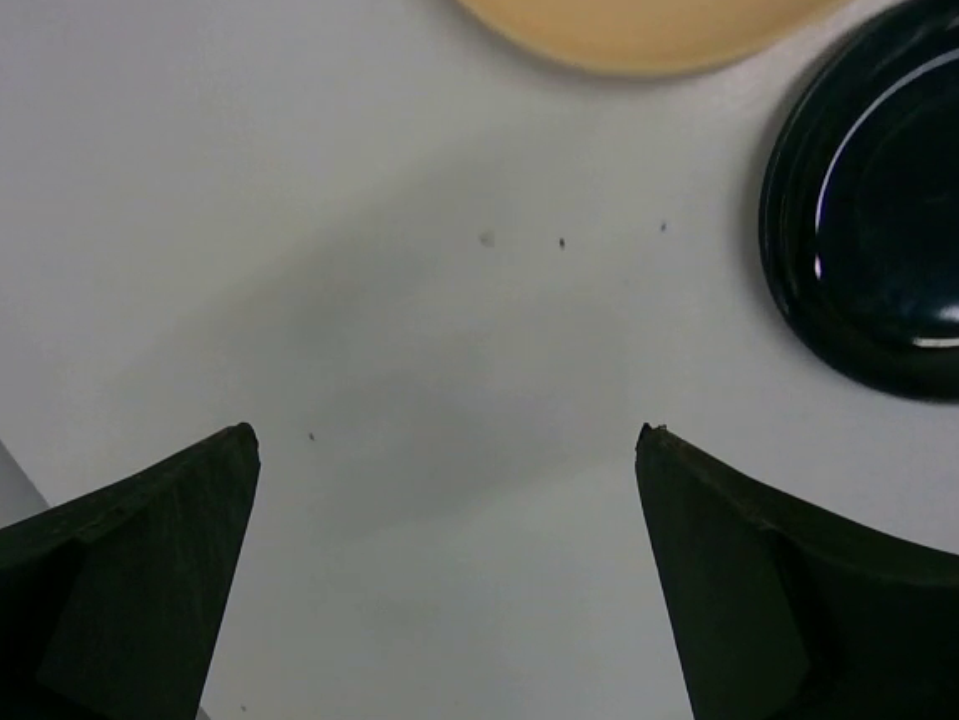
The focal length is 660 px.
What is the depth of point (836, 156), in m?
0.232
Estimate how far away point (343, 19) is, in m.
0.265
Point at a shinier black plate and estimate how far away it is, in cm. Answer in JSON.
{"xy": [881, 196], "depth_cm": 23.8}
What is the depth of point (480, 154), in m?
0.271
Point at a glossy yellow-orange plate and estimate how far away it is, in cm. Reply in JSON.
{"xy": [598, 15], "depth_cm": 23.5}
